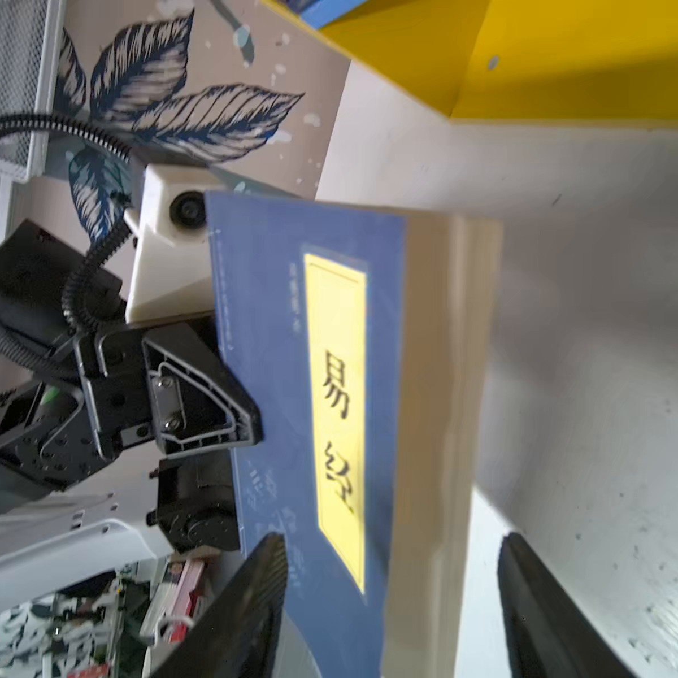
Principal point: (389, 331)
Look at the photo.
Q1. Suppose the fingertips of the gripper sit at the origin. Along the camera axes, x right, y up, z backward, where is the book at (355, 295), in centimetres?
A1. (-0.8, 5.9, 0.3)

